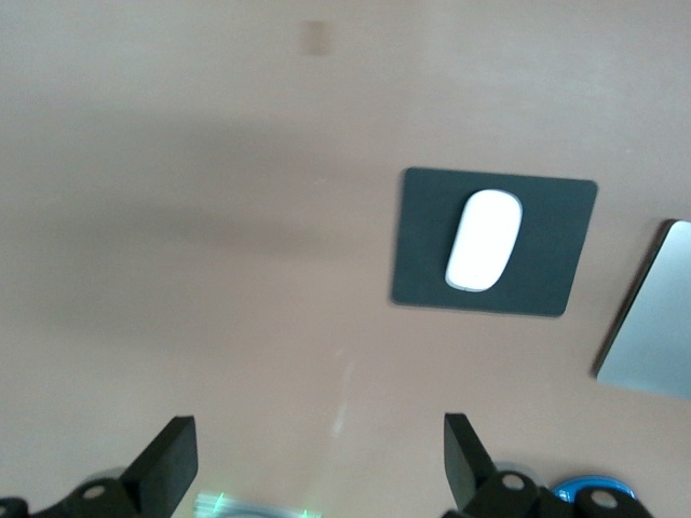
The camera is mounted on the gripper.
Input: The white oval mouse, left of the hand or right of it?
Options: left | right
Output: right
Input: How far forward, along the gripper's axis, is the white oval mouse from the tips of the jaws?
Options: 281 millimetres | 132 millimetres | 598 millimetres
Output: 281 millimetres
